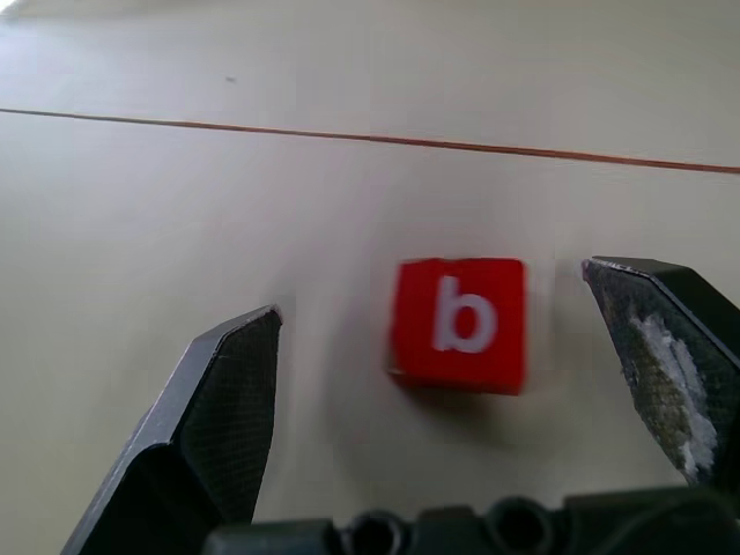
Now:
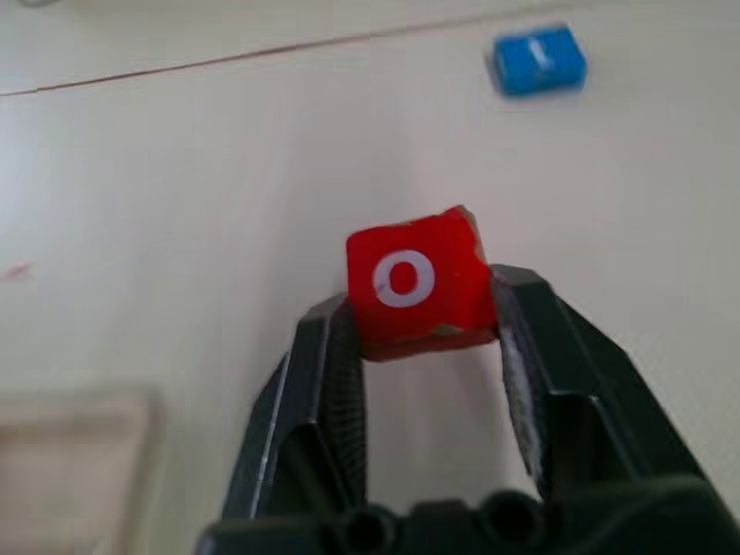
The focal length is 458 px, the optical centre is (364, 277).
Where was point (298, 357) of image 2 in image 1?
on the gripper
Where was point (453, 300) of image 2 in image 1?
moved
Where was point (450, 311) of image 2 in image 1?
moved
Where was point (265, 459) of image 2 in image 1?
on the gripper
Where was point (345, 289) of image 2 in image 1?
moved
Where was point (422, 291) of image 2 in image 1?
moved
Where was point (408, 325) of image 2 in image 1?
moved
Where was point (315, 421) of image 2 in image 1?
on the gripper
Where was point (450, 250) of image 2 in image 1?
moved
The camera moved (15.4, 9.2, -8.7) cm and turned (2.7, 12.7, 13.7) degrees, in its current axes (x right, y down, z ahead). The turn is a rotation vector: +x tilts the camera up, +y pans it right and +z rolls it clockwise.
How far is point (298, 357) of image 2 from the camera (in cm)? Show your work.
Match in image 1: it moves with the camera, so can't triangulate
Depth ≈ 7.6 cm
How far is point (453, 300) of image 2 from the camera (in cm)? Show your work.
Match in image 1: it moved, so can't triangulate
Depth ≈ 9.7 cm
